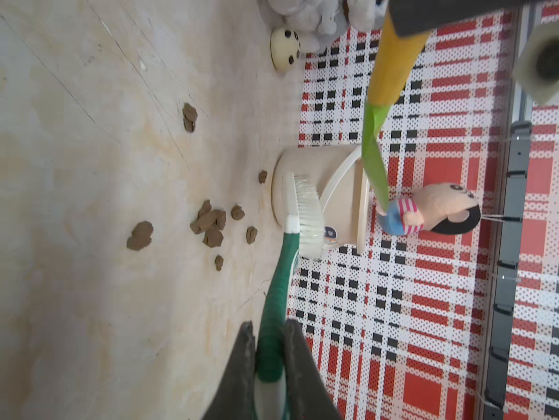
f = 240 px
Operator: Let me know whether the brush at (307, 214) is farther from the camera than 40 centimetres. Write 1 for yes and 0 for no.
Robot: 0
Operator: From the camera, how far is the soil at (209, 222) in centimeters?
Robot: 29.5 centimetres
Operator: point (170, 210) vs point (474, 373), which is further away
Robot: point (474, 373)
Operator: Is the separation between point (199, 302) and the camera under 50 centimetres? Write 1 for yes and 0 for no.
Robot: 1
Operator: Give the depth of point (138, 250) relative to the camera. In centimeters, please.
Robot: 20.8 centimetres
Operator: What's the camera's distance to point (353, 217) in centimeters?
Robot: 40.2 centimetres
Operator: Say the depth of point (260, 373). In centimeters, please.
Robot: 7.6 centimetres
